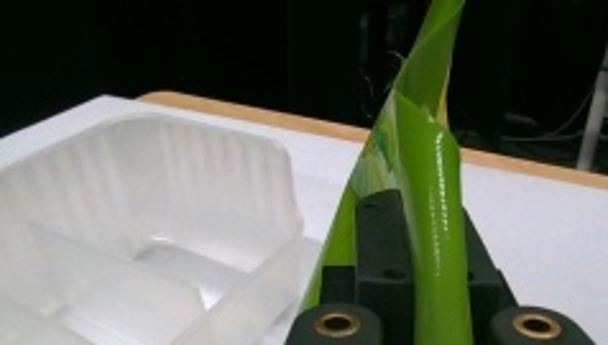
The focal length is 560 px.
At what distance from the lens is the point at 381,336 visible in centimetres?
6.8

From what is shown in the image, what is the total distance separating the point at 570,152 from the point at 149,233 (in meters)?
1.646

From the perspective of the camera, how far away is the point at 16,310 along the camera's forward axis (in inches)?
10.13

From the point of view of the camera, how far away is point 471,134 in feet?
5.731

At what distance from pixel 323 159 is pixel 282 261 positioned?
0.207 meters

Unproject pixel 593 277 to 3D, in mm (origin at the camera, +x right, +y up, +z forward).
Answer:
(180, -65, 325)

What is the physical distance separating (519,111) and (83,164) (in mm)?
1678

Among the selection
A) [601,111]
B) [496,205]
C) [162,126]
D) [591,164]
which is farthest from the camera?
[591,164]

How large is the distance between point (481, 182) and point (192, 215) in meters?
0.225

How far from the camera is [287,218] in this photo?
0.322 metres

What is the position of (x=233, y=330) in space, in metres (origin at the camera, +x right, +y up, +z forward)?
(-0.034, -0.078, 0.271)

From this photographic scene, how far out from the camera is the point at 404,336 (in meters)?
0.079

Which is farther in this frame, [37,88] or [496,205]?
[37,88]

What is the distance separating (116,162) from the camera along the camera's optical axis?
361mm

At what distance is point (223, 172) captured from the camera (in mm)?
342

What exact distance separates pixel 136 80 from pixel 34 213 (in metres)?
1.161

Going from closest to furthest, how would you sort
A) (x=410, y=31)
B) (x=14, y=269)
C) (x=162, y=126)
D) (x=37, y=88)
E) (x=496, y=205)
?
(x=14, y=269) < (x=162, y=126) < (x=496, y=205) < (x=37, y=88) < (x=410, y=31)

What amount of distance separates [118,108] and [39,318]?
1.326ft

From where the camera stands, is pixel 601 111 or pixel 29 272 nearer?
pixel 29 272

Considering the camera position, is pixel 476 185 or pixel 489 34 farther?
pixel 489 34

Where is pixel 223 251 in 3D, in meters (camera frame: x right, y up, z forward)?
(-0.051, -0.052, 0.366)

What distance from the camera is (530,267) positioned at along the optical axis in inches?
13.37

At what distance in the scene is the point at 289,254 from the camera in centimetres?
29.7
